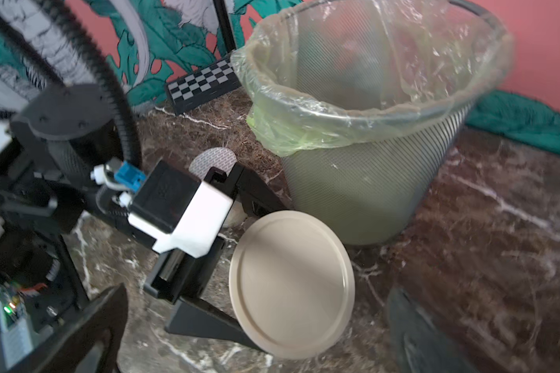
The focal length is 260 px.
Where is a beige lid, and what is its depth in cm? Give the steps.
Location: (290, 284)
Endpoints: (228, 285), (355, 285)
Size in the image = 355 - 228 = 127 px
True size ≈ 7.9 cm
Depth = focal length × true size / size in the image = 260 × 7.9 / 127 = 16.2 cm
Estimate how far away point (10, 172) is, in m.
0.20
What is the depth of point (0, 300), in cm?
45.5
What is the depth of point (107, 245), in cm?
52.3
